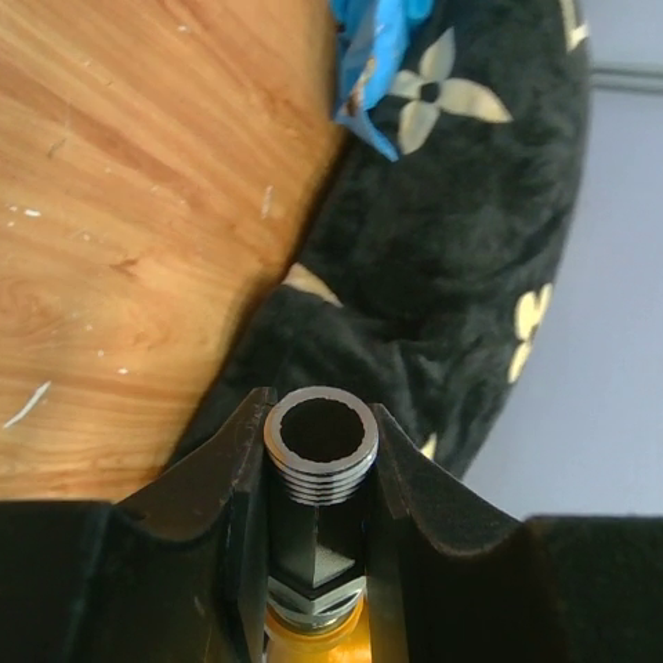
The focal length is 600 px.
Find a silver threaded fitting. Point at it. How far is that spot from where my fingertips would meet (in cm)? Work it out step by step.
Where the fingertips would meet: pixel (321, 412), depth ≈ 14.9 cm
Silver threaded fitting: pixel (319, 421), depth ≈ 12.2 cm
Forward = object depth − fingertip depth = 12.2 − 14.9 = -2.7 cm
Right of the fingertips ≈ 0.0 cm
Down from the fingertips ≈ -0.1 cm
Distance = √(forward² + right² + down²) = √((-2.7)² + 0.0² + (-0.1)²) = 2.7 cm
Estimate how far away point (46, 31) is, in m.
0.284
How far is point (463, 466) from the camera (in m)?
0.558
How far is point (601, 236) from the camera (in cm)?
81.1
